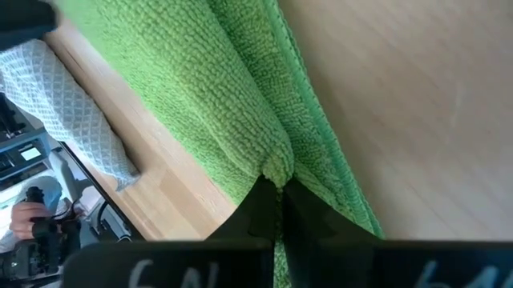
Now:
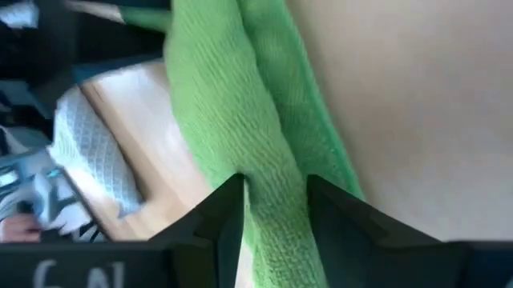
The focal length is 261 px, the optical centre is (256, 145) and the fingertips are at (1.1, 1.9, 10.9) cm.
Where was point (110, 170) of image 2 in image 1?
[97, 142]
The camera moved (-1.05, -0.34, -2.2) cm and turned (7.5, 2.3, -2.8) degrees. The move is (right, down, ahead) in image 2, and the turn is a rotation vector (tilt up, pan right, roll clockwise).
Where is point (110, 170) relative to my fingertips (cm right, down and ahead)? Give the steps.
Same point in image 1: (97, 142)
Lens distortion: small
With the camera's turn undone = (97, 142) rotated by (-7.5, -2.3, 2.8) degrees = (81, 168)
Shift in x = 81 − 110 = -29 px
Pixels from centre = 81 − 256 = -175 px
Depth = (focal length × move right − pixels from centre × move ahead) / shift = (261 × (-1.05) − (-175) × (-2.2)) / (-29) = (-274.05 − 385) / (-29) = -659.05 / (-29) = 22.7 cm
Right of the camera = (x − centre x) × depth / focal length = (110 − 256) × 22.7 / 261 = -12.7 cm
Down from the camera = (y − centre y) × depth / focal length = (170 − 145) × 22.7 / 261 = 2.2 cm
Offset = (right, down, depth) − fingertips = (-12.7, 2.2, 22.7) − (1.1, 1.9, 10.9) = (-13.8, 0.3, 11.8) cm
Between the fingers? no
